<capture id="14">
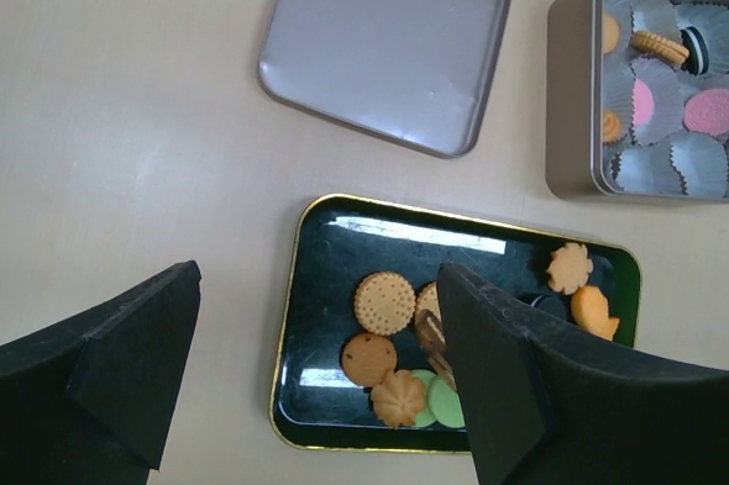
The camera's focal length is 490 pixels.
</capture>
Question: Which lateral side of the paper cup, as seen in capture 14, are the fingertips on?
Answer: Left.

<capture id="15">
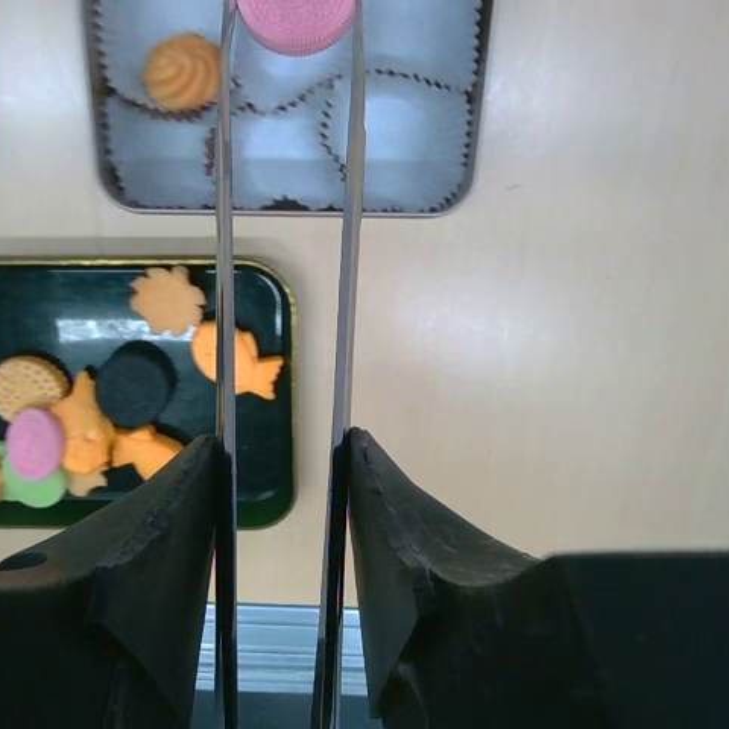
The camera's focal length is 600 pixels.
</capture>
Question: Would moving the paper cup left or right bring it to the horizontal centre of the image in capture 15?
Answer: Right.

